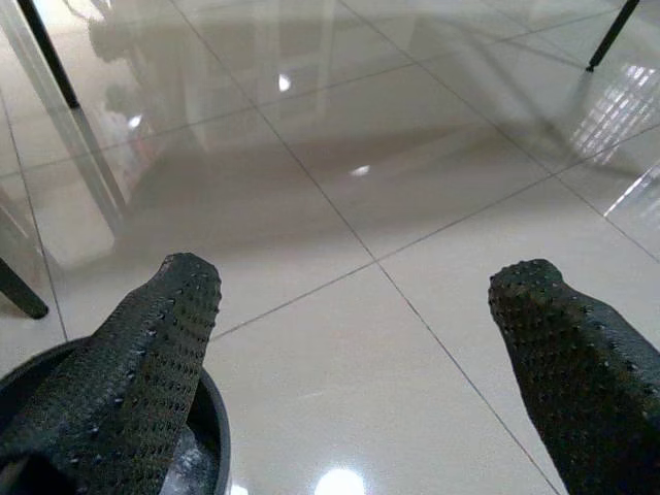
closer to camera (the spot at <479, 212> vs the spot at <197, 268>) ... The spot at <197, 268>
depth to the spot at <34, 103> ... 94.6 cm
farther of the spot at <68, 337> and the spot at <599, 121> ... The spot at <599, 121>
the spot at <38, 258> vs the spot at <39, 110> nearer ... The spot at <38, 258>
estimated 3D distance, the spot at <34, 103> to the spot at <197, 268> ... 111.5 cm
